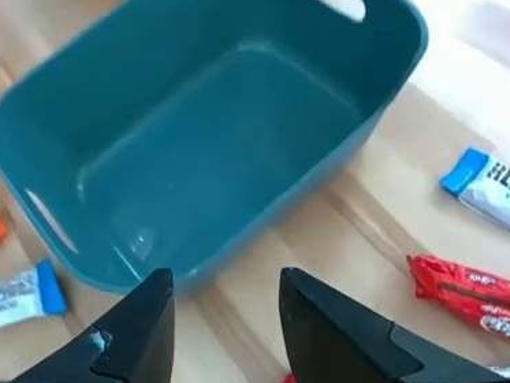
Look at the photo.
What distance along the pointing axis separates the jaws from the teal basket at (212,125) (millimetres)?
193 millimetres
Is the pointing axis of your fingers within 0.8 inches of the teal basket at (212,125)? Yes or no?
yes
